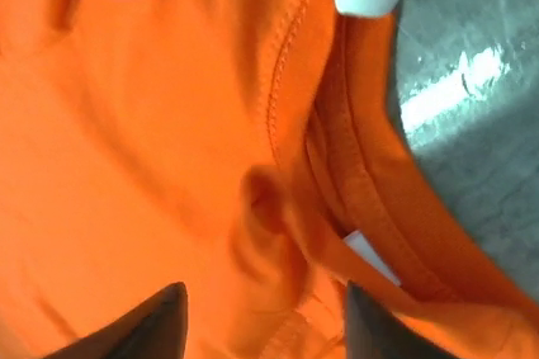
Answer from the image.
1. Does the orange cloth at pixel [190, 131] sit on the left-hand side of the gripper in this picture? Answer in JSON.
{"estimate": true}
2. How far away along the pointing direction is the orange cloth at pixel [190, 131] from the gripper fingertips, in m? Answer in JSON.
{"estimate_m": 0.098}
